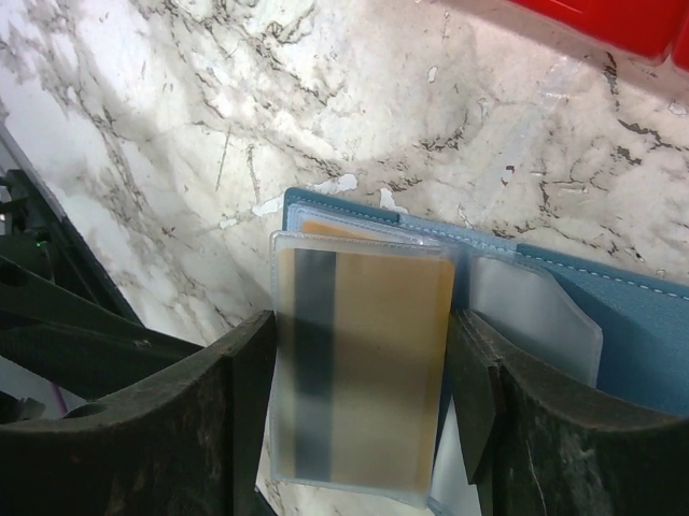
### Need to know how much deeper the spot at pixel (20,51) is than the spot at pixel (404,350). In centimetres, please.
roughly 23.3 centimeters

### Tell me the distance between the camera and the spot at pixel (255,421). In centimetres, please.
roughly 12.0 centimeters

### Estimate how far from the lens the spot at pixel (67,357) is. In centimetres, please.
roughly 15.9 centimeters

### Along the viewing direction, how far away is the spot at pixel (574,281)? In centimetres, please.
roughly 12.3 centimeters

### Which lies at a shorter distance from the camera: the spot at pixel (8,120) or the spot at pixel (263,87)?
the spot at pixel (263,87)

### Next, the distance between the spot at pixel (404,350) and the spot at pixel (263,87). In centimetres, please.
roughly 12.5 centimeters

